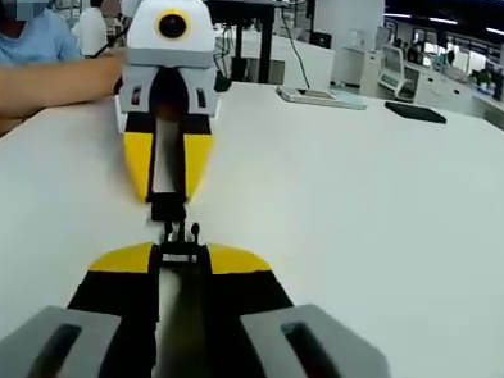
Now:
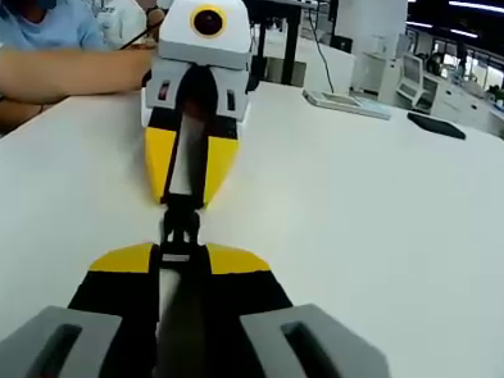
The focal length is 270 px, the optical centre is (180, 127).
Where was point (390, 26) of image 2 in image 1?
[368, 19]
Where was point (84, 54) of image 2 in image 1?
[61, 66]
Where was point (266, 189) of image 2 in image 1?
[240, 182]
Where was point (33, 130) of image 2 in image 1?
[15, 139]
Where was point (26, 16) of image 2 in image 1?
[3, 31]
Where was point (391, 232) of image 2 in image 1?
[369, 216]
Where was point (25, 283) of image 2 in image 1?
[13, 282]
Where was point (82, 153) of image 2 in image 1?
[63, 159]
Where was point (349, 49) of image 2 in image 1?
[328, 44]
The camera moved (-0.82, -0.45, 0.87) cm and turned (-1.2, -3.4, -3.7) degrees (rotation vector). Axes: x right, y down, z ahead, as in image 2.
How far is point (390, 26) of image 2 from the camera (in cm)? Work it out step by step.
In image 1: (368, 19)
Lens distortion: too large to triangulate
Estimated depth ≈ 325.7 cm
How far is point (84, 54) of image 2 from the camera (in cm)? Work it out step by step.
In image 1: (61, 66)
Lens distortion: too large to triangulate
Estimated depth ≈ 34.1 cm
